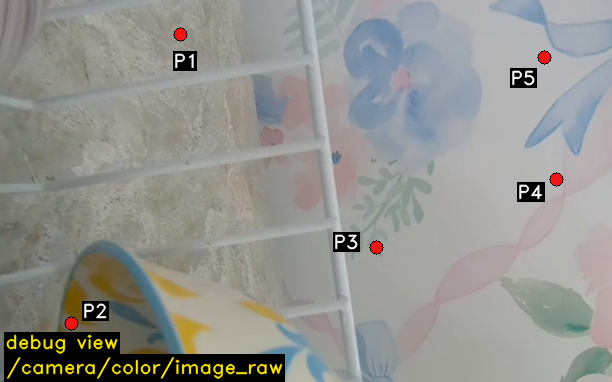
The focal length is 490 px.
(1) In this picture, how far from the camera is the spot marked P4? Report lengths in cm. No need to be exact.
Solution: About 47 cm.
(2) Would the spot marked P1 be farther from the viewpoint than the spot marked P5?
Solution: No.
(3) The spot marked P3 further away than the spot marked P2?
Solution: Yes.
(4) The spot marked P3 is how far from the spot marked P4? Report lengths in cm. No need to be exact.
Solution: About 19 cm.
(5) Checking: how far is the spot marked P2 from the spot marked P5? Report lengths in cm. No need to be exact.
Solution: About 48 cm.
